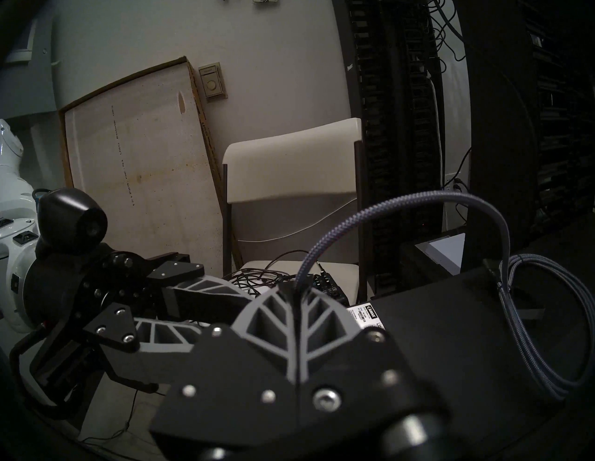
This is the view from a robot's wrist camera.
* **the spot at <338, 42>/the spot at <501, 201> closer to camera:** the spot at <501, 201>
* **spatial distance the spot at <378, 241> to the spot at <360, 339>:** 1036 mm
* **closer one (the spot at <378, 241>, the spot at <279, 355>):** the spot at <279, 355>
* **the spot at <460, 329> range from camera:** 200 mm
* **depth at the spot at <396, 32>:** 687 mm
